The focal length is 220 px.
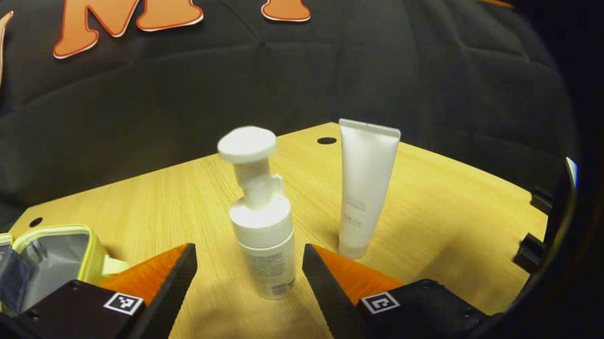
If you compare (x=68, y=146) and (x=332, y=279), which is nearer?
(x=332, y=279)

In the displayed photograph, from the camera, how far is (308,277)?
13.3 centimetres

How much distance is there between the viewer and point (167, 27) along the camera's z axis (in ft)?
1.093

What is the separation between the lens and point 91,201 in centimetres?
36.5

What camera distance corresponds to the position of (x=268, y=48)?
0.516 m

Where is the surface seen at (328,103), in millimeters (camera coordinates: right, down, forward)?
(102, -256, 731)

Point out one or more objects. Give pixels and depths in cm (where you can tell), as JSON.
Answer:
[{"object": "pale wood-grain worktop", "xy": [447, 217]}, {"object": "white tube", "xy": [364, 186], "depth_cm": 19.8}, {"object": "white pump bottle", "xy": [259, 217], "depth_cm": 13.0}, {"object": "open yellow-trimmed suitcase", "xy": [30, 262]}]

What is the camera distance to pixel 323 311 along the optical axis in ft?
0.321

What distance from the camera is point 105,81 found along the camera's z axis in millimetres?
313

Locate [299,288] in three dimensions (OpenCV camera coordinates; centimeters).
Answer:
(0.6, 15.0, 21.2)

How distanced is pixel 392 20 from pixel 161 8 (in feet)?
2.701

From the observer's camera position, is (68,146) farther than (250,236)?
Yes

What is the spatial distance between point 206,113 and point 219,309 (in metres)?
0.508

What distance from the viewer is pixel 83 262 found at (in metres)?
0.127

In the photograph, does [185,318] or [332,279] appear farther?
[185,318]

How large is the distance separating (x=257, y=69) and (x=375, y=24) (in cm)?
54.6

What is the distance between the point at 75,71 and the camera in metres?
0.241

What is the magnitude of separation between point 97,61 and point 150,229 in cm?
46.0
